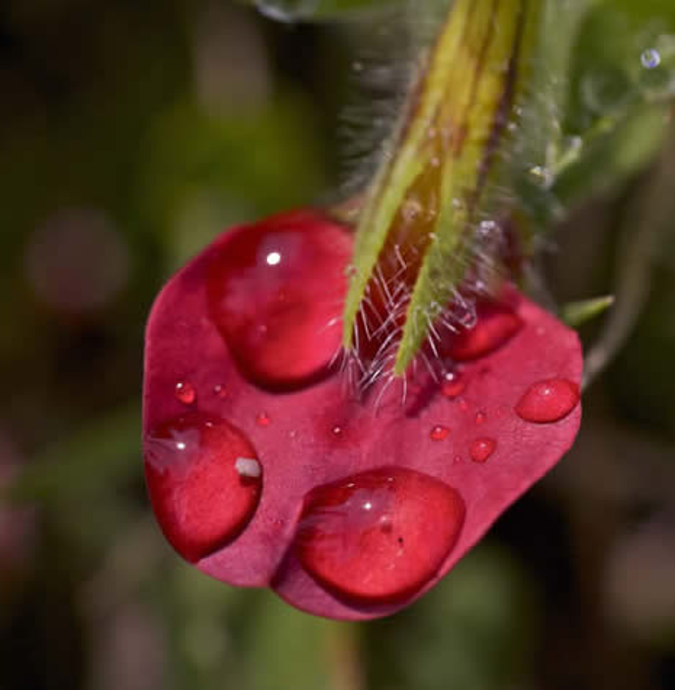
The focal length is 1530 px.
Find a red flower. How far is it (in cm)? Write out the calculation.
Position in the image: (331, 442)
Edge pixels: (148, 390), (549, 468)
Size in the image = √((549 − 148)² + (468 − 390)²) = 409 px
Real size ≈ 1.0 cm
Distance from the camera = focal length × real size / size in the image = 1530 × 1.0 / 409 = 3.7 cm
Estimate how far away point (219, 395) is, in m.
0.038
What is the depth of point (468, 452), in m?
0.037
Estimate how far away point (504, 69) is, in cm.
4.2
